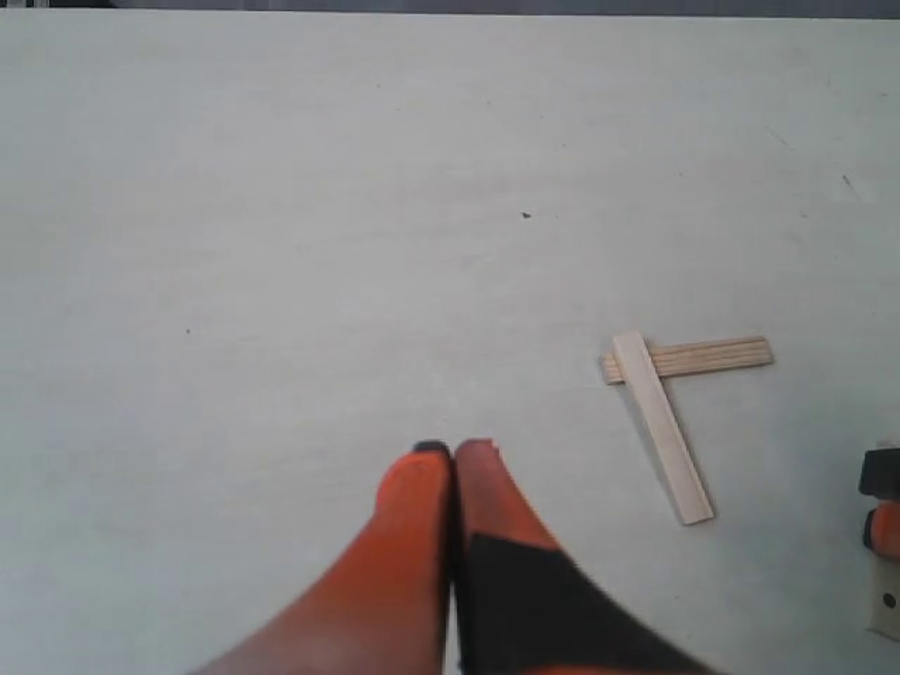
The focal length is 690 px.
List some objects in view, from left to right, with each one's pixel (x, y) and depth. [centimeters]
1. wooden stick: [691, 499], 38.3 cm
2. wooden stick: [746, 352], 43.5 cm

